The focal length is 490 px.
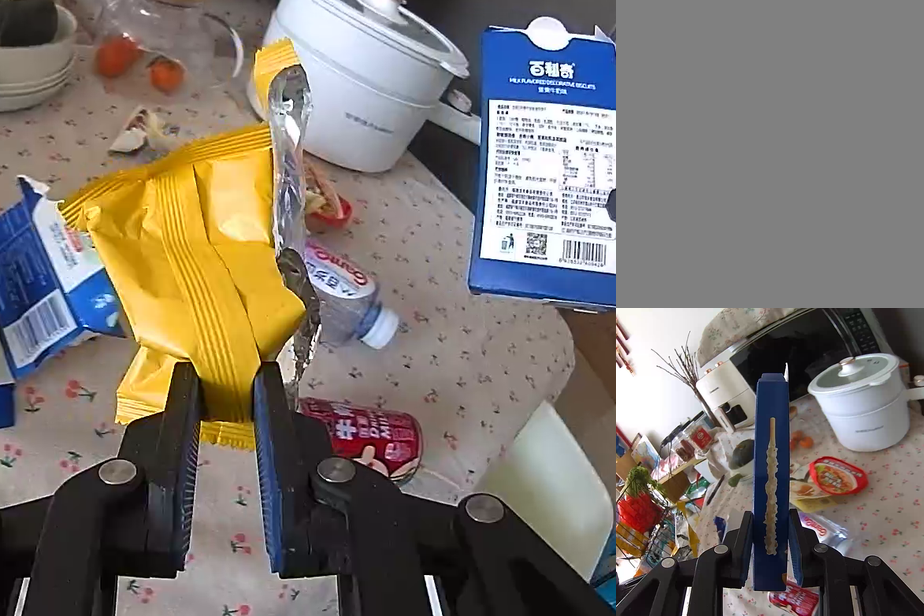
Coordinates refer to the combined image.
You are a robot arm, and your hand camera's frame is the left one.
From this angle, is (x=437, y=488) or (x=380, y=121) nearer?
(x=437, y=488)

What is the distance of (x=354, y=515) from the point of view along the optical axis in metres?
0.07

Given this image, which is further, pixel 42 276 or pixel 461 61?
pixel 461 61

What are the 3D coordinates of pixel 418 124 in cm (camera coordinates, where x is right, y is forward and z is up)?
(13.4, 52.7, 20.9)

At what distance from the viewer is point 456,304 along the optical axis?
49.4 cm

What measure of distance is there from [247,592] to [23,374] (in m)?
0.17

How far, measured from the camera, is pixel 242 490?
0.881ft

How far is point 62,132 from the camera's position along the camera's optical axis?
0.38m

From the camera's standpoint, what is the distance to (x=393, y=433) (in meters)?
0.28

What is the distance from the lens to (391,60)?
0.43 m

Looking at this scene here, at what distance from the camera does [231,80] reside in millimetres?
570

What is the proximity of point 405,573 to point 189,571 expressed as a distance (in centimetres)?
20.4

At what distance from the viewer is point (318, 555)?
0.231 feet

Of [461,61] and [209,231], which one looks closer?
[209,231]

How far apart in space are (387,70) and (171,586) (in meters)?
0.47

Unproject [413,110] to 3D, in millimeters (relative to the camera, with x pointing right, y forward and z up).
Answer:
(122, 494, 212)

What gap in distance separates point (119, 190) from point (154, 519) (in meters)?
0.09
